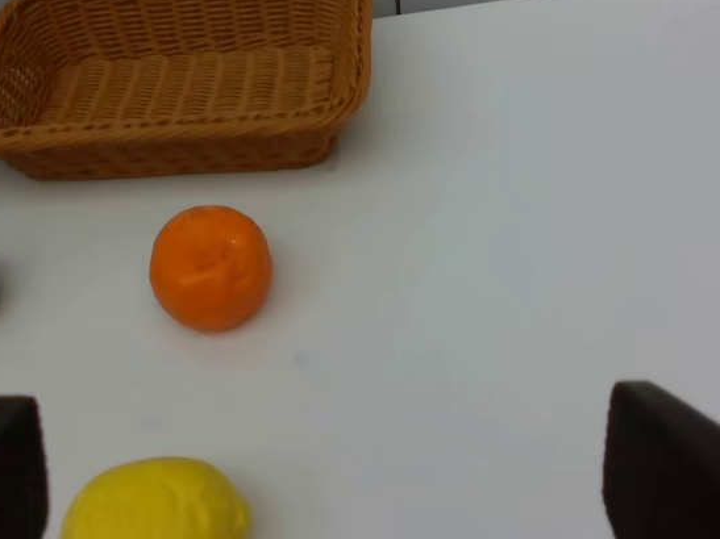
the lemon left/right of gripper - Left.
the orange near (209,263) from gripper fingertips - 13.0 inches.
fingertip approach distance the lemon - 6.9 inches.
